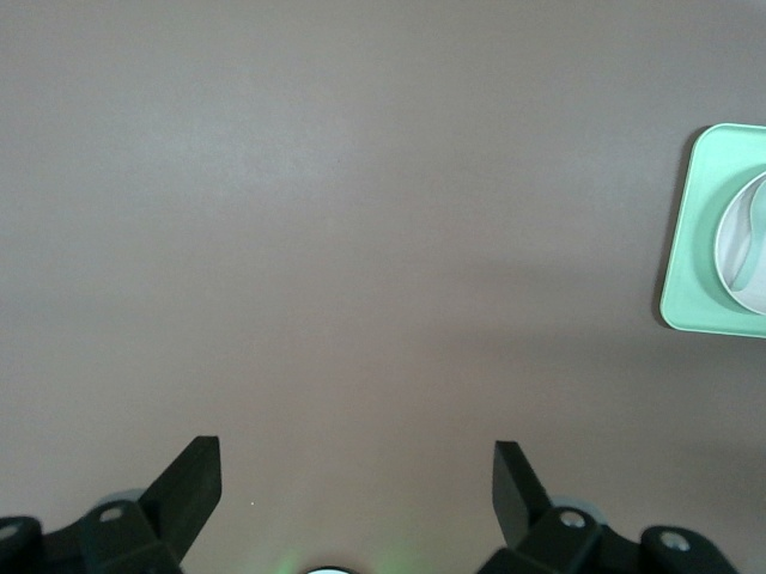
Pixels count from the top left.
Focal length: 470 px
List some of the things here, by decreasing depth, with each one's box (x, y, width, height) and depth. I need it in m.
white bowl: [715, 172, 51, 143]; 0.584 m
mint green tray: [661, 123, 105, 214]; 0.579 m

